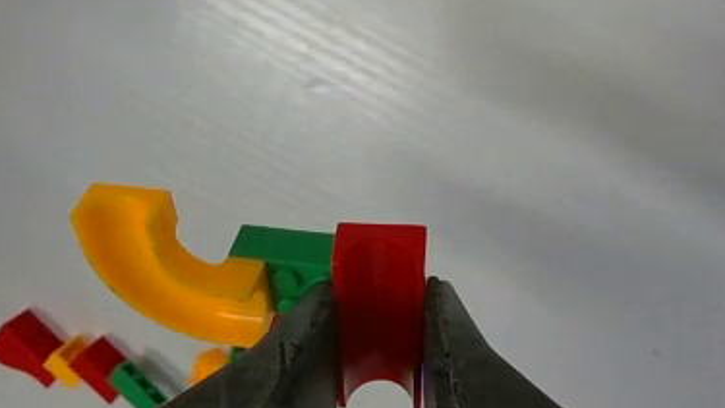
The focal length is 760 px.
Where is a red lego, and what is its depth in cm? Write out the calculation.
Position in the image: (377, 258)
Endpoints: (338, 315), (422, 318)
Size in pixels = √((422 - 338)² + (318 - 315)²) = 84 px
Physical size ≈ 1.4 cm
Distance = focal length · physical size / size in pixels = 760 · 1.4 / 84 = 12.7 cm
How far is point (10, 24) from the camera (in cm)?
27.7
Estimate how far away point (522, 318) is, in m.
0.260
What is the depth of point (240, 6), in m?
0.250
